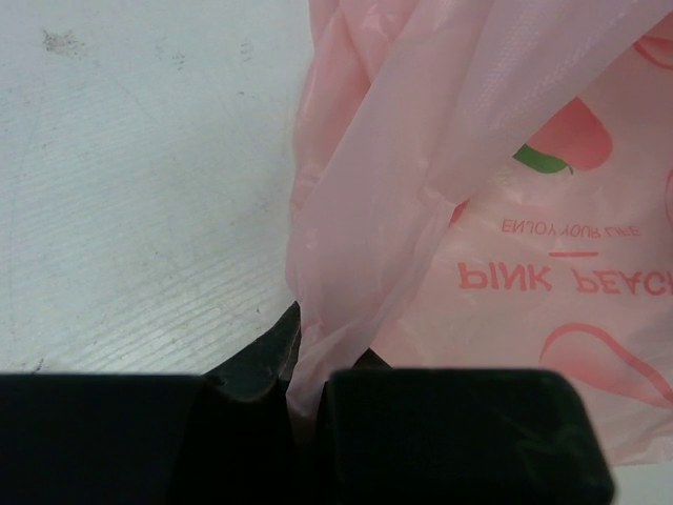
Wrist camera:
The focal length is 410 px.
Need depth of the surface at (139, 51) from the camera. -> 215 millimeters
how far the surface at (311, 82) from the surface at (43, 328) -> 179 millimeters
Please tell me whether the surface at (153, 352) or the surface at (311, 82) is farther from the camera. -> The surface at (311, 82)
Let me know the depth of the surface at (274, 95). -> 224 millimeters
I'd like to know the distance between the surface at (64, 44) and the surface at (153, 352). -> 166 millimeters
Work out how far the surface at (64, 44) is from the camera's viewpoint. -> 210 millimeters
Does the surface at (297, 214) fall at a range of less than 90 millimeters from the camera? -> No
